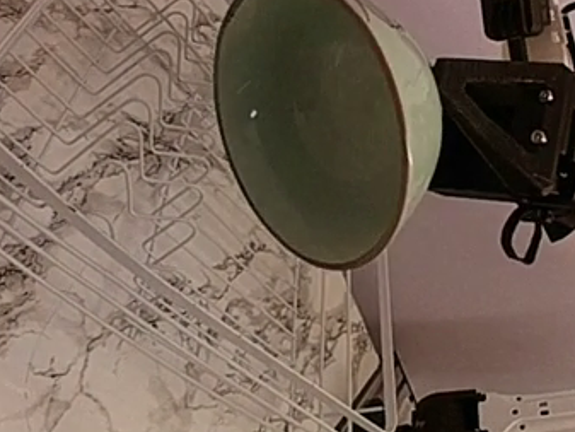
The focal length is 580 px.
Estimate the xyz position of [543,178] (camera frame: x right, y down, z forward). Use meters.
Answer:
(0.119, -0.017, 0.250)

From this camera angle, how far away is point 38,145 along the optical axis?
0.394 meters

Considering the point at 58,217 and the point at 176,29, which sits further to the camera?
the point at 176,29

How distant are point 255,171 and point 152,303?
21.7 cm

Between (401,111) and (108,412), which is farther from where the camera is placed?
(108,412)

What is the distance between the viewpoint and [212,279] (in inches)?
20.46

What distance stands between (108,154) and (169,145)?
0.282 ft

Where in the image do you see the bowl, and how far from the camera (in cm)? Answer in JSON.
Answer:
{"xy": [314, 115], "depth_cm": 25.0}

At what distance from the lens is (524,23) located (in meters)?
0.285

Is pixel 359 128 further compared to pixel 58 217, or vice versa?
pixel 58 217

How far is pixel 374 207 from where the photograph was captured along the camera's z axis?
231mm

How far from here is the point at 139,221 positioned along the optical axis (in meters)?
0.463

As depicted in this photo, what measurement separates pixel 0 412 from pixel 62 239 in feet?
0.432

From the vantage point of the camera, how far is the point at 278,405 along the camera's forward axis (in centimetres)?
52.9

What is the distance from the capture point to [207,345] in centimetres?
46.3

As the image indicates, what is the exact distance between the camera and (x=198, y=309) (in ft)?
1.540

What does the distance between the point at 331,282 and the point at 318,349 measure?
0.112 metres

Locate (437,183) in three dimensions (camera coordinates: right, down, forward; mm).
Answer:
(83, -18, 310)
